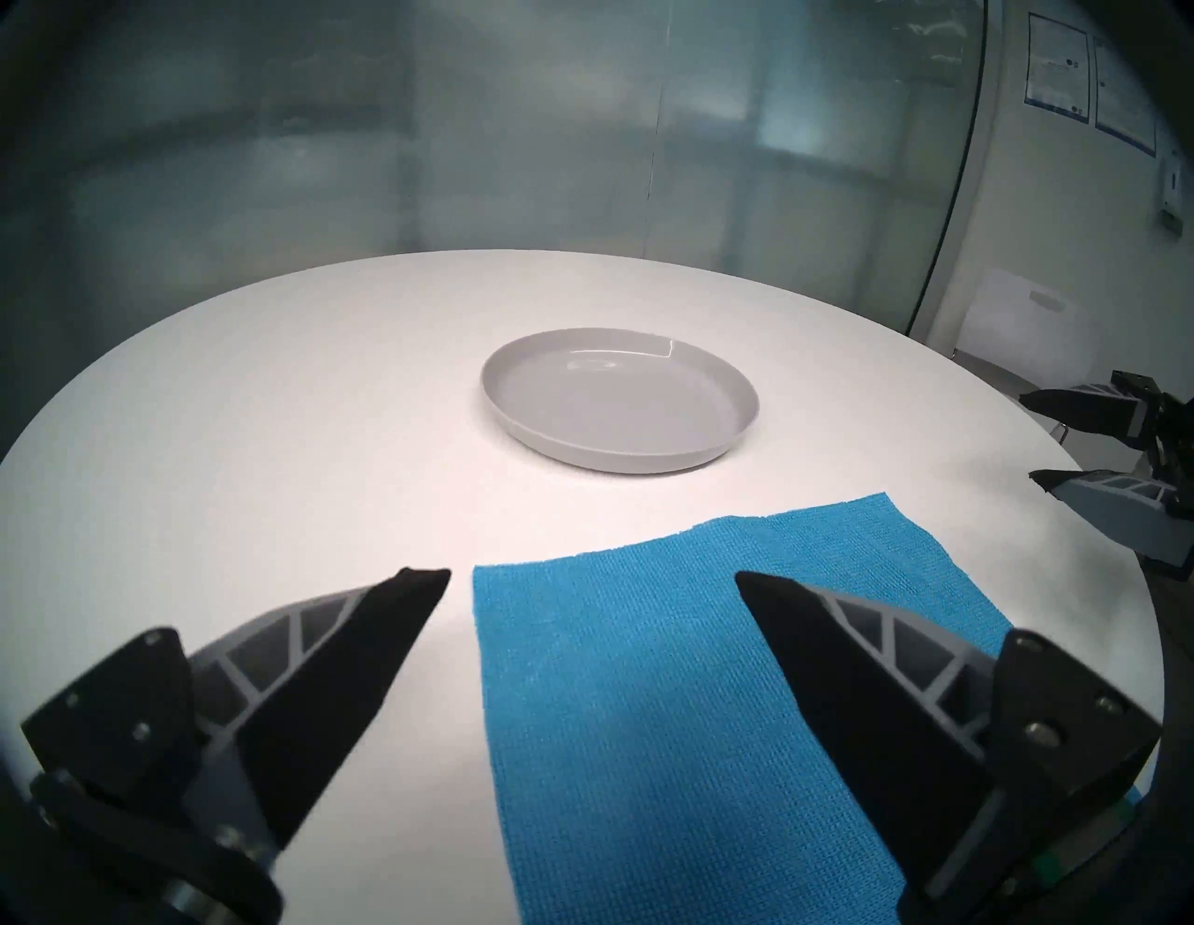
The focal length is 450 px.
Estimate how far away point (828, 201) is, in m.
1.111
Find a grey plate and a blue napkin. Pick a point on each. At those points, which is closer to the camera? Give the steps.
Grey plate: pixel (611, 399), depth ≈ 31.7 cm
Blue napkin: pixel (669, 788), depth ≈ 12.4 cm
Depths: 12.4 < 31.7
Closer to the camera: blue napkin
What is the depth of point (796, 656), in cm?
8.6
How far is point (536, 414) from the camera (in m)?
0.292
